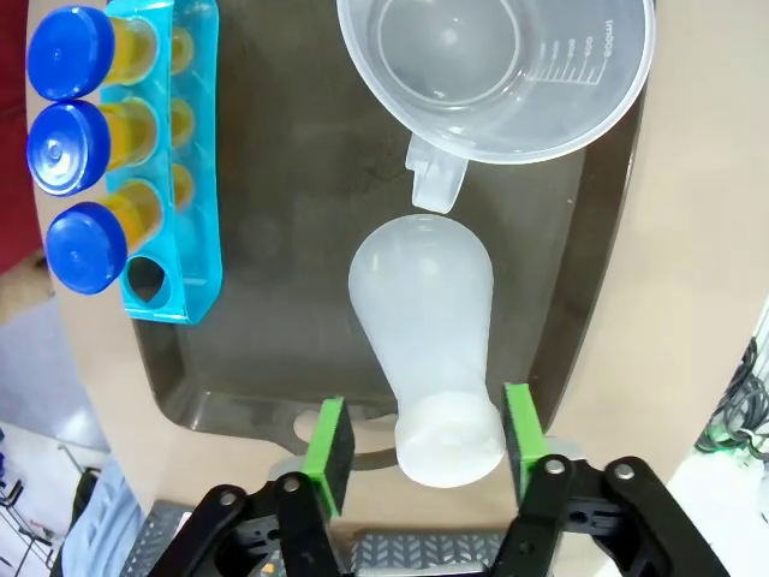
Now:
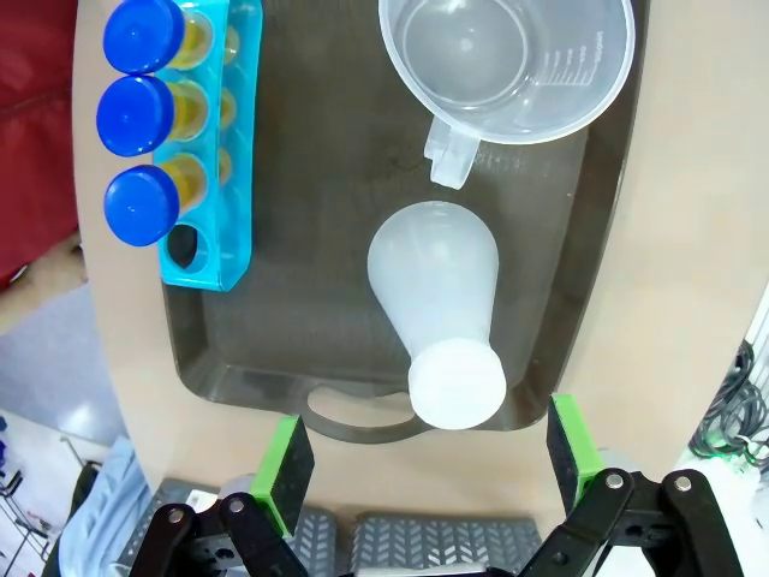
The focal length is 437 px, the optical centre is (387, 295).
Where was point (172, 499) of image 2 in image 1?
[164, 521]
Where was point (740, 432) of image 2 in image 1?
[744, 425]
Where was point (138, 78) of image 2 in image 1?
[68, 105]
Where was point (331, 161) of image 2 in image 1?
[302, 174]
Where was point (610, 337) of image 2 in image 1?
[614, 347]
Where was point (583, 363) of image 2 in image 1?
[585, 375]
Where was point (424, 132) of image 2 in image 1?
[405, 140]
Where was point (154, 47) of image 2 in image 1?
[79, 68]
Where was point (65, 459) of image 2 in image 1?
[64, 467]
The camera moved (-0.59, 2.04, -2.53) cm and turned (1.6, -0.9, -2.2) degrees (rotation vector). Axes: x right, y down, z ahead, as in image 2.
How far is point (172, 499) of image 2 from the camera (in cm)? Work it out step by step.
Match in image 1: (164, 521)
Lens distortion: too large to triangulate
Depth by eye ≈ 38.3 cm
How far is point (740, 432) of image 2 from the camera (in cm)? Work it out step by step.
Match in image 1: (744, 425)
Lens distortion: too large to triangulate
Depth by eye ≈ 50.3 cm
